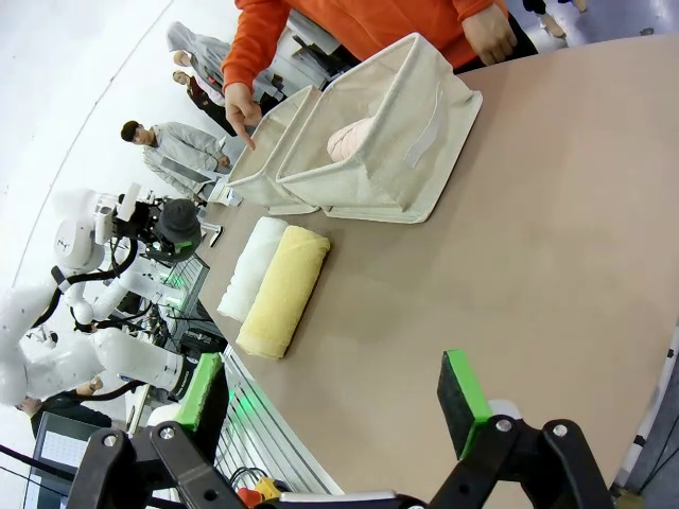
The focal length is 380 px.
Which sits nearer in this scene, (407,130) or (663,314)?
(663,314)

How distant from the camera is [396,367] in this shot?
40.1 centimetres

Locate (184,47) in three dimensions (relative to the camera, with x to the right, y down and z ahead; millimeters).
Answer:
(-1120, -1542, 2312)

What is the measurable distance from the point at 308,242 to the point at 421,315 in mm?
243

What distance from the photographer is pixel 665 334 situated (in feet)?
0.66

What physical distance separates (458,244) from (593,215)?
0.507 ft

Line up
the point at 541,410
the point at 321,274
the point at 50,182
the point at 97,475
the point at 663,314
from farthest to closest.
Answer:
the point at 50,182
the point at 321,274
the point at 541,410
the point at 663,314
the point at 97,475

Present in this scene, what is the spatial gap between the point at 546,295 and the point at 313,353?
1.090 feet

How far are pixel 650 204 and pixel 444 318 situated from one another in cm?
23.1

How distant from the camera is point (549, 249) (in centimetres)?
31.7

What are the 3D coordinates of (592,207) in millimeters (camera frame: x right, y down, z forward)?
(226, -49, 293)

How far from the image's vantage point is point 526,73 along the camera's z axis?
42.9 centimetres

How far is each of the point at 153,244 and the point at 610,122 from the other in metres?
0.79

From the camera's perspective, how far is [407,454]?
0.33 metres

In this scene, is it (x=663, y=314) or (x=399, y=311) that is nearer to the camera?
(x=663, y=314)

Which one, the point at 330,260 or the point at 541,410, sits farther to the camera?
the point at 330,260

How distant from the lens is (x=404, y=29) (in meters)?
0.67

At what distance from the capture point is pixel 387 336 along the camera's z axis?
0.43 metres

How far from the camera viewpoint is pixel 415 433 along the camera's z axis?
13.43 inches

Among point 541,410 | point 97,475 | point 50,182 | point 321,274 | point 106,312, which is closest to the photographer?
point 97,475

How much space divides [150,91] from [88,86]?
91.1 cm

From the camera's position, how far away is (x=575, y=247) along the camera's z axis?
0.967ft

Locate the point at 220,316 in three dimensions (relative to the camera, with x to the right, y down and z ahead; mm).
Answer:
(-296, 133, 912)
